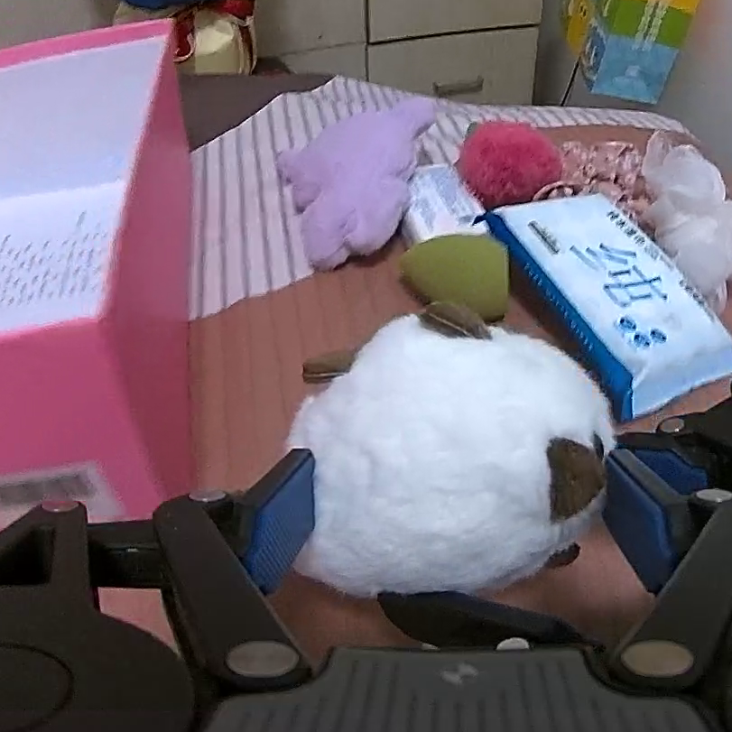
If you cut the photo vertically between the white plush toy and the tissue pack, would the tissue pack be on the left-hand piece?
no
To close the gap between the red pom-pom and the purple plush by moving only the purple plush, which way should the arm slide it in the image, right or left?
right
Does moving the tissue pack to the image centre require increasing its x-coordinate?
no
To tow the red pom-pom toward the nearer side edge of the picture, do you pull it left?
no
If you crop this photo from the top edge downward, is the green sponge the last of the two to be cut away, compared with the white plush toy?
no
Calling sorted(objects, key=lambda o: o.y) on pixel coordinates with y pointing down, which is last, the red pom-pom or the white plush toy?
the white plush toy
